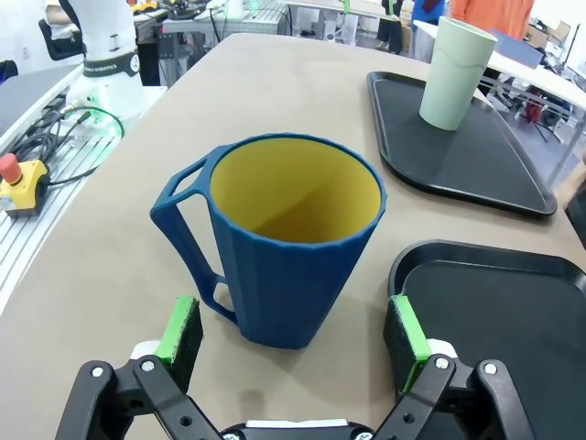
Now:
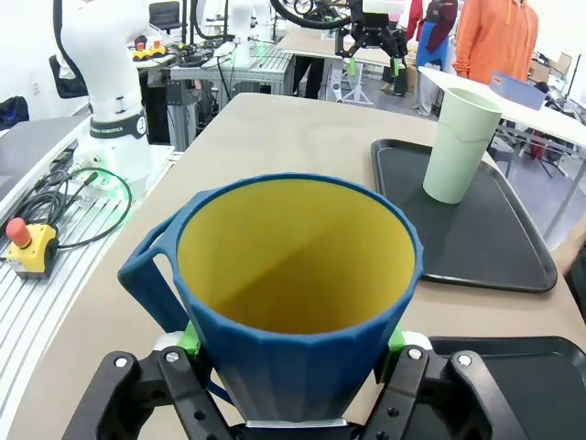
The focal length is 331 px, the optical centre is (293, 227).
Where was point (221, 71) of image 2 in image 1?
[213, 22]
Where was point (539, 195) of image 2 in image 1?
[534, 157]
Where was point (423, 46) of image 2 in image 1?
[419, 6]
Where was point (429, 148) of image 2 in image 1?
[424, 82]
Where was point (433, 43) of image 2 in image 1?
[429, 4]
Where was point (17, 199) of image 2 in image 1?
[9, 144]
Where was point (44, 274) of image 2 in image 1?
[34, 210]
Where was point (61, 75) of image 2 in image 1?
[53, 36]
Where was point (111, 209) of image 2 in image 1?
[103, 146]
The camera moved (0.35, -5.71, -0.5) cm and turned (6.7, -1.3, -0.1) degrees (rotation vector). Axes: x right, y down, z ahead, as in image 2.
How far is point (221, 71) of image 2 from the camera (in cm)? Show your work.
In image 1: (213, 22)
Lens distortion: too large to triangulate
Depth by eye ≈ 148.0 cm
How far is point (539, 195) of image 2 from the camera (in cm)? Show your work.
In image 1: (534, 157)
Lens distortion: too large to triangulate
Depth by eye ≈ 222.1 cm
